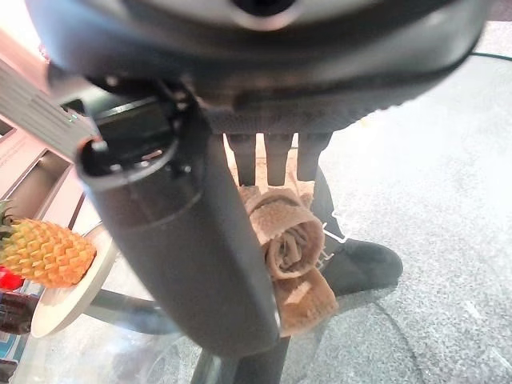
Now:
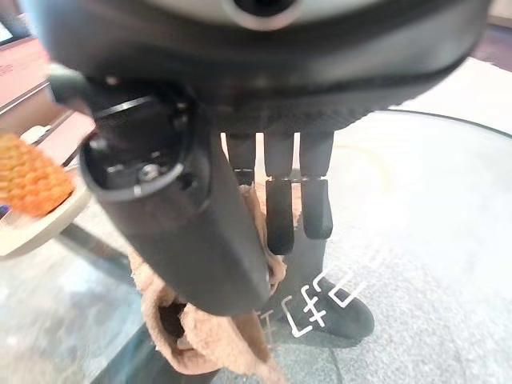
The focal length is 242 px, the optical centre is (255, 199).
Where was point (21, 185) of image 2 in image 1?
[52, 258]
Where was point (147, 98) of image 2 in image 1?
on the gripper
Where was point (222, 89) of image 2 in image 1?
on the gripper
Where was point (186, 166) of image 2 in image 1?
moved
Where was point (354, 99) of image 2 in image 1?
on the gripper
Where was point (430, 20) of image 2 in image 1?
on the gripper
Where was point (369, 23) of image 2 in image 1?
on the gripper
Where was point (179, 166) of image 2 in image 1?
moved
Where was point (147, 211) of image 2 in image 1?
on the gripper
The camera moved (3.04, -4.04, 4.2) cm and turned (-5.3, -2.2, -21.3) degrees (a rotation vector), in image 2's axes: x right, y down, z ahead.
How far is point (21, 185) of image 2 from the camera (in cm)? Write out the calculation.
Same point in image 1: (52, 258)
Lens distortion: small
With the camera's turn undone = (52, 258) rotated by (5.3, 2.2, 21.3) degrees = (65, 161)
Parallax in x = 65 - 21 = 44 px
Pixels from centre = 65 - 255 = -190 px
Depth = (focal length * move right - pixels from centre * move ahead) / parallax = (242 * 3.04 - (-190) * 4.2) / 44 = (735.68 - (-798)) / 44 = 1533.68 / 44 = 34.9 cm
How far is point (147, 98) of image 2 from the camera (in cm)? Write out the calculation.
Same point in image 1: it moves with the camera, so can't triangulate
Estimated depth ~ 5.1 cm
